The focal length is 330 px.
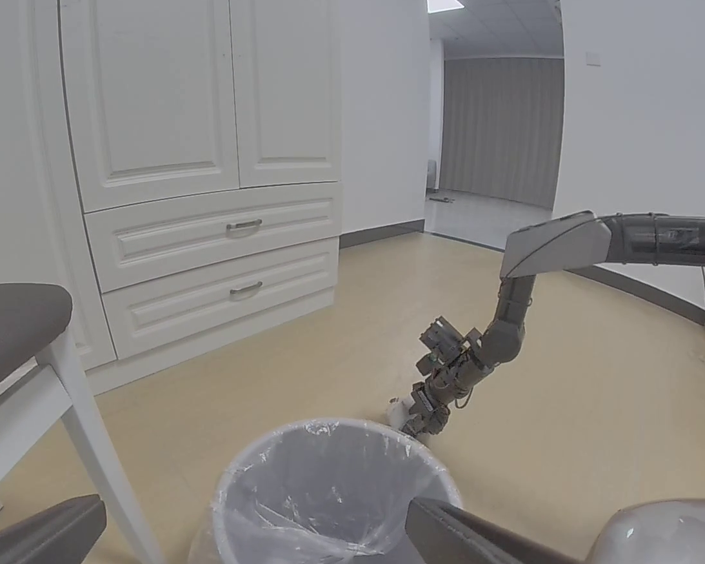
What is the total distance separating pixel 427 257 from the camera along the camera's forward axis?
6.817ft

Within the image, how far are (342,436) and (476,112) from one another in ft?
24.724

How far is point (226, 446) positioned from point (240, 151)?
27.94 inches

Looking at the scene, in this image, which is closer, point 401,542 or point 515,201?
point 401,542

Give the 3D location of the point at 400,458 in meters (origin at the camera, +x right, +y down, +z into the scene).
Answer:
(0.060, 0.188, 0.341)

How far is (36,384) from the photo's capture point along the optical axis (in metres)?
0.152

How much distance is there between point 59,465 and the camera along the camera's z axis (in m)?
0.420

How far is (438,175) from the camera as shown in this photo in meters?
6.820

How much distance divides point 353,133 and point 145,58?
1.480m

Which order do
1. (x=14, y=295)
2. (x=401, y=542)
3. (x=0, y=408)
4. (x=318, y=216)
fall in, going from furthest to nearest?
1. (x=318, y=216)
2. (x=401, y=542)
3. (x=14, y=295)
4. (x=0, y=408)

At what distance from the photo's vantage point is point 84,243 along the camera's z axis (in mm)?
550

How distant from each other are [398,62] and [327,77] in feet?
4.820

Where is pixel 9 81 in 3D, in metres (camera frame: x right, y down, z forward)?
(-0.575, -0.414, 0.363)

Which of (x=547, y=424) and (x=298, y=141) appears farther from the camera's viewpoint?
(x=298, y=141)

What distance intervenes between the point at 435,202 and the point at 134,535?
554.7 cm

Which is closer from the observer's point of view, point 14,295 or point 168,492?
point 14,295

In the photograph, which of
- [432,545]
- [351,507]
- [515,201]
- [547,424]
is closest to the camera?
[432,545]

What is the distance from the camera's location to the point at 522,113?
6092 millimetres

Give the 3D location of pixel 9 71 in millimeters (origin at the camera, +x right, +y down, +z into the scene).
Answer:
(-572, -433, 357)

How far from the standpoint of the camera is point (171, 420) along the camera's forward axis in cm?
61.1

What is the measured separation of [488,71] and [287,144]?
23.401 ft

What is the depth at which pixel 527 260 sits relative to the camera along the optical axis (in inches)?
17.34

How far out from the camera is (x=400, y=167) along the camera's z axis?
2393 mm
